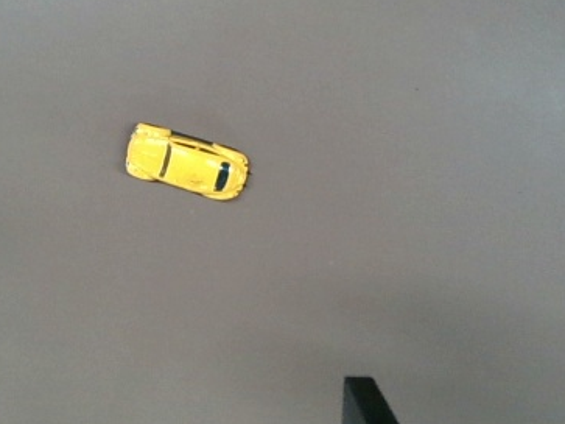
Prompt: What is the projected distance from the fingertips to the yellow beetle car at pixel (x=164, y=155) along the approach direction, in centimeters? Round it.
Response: 36 cm along the approach axis.

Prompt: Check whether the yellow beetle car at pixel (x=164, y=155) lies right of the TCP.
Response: no

